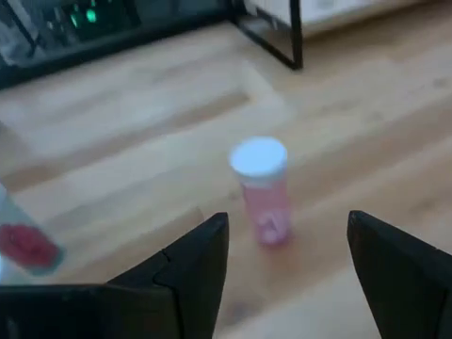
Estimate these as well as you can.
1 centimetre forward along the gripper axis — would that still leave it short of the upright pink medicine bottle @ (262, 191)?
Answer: Yes
